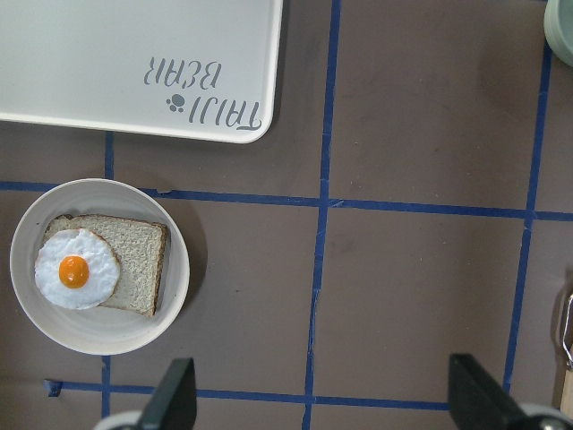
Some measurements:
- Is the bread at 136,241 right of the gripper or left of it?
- Left
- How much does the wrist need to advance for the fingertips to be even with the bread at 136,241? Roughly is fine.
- About 30 centimetres
